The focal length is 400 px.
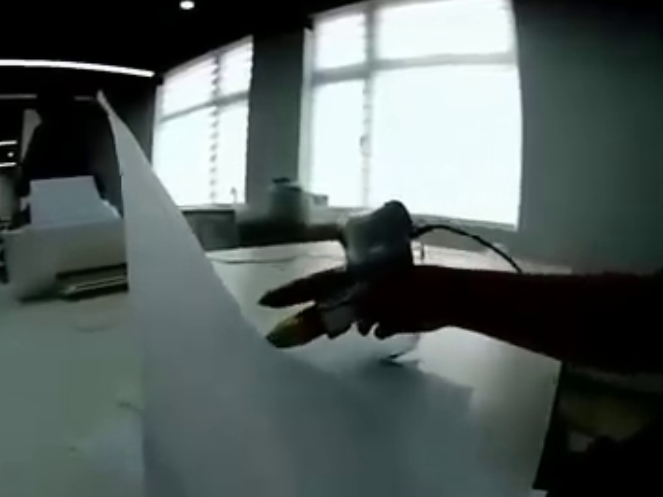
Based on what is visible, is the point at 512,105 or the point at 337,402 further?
the point at 512,105

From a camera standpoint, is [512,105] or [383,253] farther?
[512,105]

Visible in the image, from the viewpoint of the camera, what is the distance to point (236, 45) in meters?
3.582

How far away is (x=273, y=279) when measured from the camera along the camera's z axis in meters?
0.919

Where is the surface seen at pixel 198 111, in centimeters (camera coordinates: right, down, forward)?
(-139.2, -155.1, 396.6)

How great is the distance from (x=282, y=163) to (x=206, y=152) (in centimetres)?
113.3

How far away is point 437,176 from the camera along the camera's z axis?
8.675 ft

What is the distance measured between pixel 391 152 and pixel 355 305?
101.51 inches

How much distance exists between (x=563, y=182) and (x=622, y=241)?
1.715 ft

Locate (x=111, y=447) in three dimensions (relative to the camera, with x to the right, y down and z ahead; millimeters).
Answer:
(-161, 138, 227)

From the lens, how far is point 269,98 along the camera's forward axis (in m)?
3.338

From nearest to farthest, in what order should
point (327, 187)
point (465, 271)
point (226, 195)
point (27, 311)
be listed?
point (465, 271) < point (27, 311) < point (327, 187) < point (226, 195)

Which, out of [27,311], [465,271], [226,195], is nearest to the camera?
[465,271]

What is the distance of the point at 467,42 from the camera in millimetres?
2421

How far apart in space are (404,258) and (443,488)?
0.239 meters

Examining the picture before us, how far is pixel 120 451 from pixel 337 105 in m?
3.129

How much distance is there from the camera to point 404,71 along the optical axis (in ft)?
8.921

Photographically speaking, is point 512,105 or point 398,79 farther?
point 398,79

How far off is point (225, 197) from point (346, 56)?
1776 millimetres

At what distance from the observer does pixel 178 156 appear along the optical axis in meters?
4.190

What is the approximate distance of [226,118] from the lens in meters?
3.734

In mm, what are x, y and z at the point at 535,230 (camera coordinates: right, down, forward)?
(1284, -163, 2270)

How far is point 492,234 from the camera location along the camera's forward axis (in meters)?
2.440
